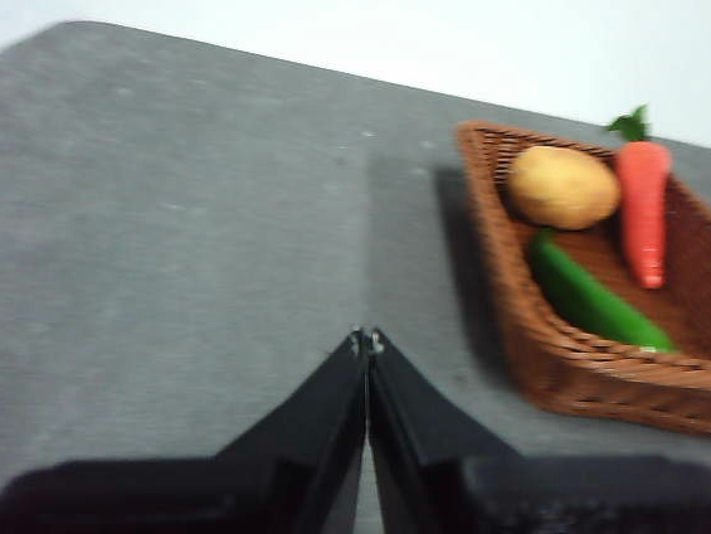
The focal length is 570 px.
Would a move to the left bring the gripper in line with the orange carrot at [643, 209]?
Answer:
no
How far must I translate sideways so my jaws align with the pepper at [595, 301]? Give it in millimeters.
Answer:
132 millimeters right
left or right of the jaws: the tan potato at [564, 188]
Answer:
right
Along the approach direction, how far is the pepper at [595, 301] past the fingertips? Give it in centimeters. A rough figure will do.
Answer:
18 centimeters
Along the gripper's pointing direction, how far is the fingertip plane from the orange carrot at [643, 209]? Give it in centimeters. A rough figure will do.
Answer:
30 centimeters
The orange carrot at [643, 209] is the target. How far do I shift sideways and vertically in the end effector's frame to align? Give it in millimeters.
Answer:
210 millimeters right and 65 millimeters down
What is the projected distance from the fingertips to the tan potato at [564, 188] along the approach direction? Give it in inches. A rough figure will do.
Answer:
11 inches
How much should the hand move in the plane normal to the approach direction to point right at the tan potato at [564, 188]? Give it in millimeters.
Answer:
145 millimeters right and 45 millimeters down
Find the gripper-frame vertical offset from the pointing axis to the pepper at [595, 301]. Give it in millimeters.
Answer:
81 millimeters down
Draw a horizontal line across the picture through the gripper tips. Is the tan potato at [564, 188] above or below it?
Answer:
above
